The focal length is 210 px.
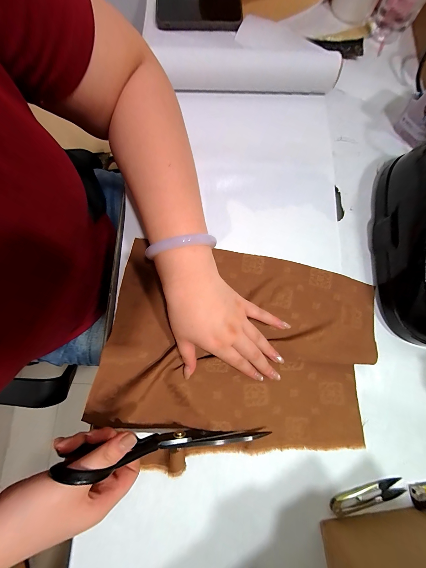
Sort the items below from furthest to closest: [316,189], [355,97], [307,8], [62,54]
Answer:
[307,8]
[355,97]
[316,189]
[62,54]

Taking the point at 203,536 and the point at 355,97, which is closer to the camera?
the point at 203,536

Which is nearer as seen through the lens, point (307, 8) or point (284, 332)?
point (284, 332)

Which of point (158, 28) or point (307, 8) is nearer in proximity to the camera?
point (158, 28)

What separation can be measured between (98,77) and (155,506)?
49.3 centimetres

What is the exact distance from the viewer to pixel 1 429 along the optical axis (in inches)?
32.74

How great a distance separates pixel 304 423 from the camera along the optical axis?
0.28 m

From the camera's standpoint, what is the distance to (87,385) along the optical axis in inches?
37.90

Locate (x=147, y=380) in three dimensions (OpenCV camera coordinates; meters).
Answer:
(-0.086, 0.128, 0.273)

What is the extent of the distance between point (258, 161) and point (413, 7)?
39.7cm

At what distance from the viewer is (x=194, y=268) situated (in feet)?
0.74

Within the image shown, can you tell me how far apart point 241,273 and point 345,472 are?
0.987ft

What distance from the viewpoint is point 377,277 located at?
12.83 inches

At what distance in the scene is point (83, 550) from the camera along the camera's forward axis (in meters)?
0.25

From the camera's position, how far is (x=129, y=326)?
299mm

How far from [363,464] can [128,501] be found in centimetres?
31.0

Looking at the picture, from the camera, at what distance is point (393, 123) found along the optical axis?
378 mm

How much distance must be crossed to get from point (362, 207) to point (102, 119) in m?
0.40

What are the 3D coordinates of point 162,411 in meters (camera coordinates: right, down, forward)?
(-0.069, 0.174, 0.281)

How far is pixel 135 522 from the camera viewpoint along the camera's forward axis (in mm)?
257

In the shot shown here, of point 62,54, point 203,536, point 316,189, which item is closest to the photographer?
point 62,54

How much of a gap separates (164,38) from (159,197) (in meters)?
0.43

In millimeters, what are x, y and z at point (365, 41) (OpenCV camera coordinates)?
(307, -487, 415)
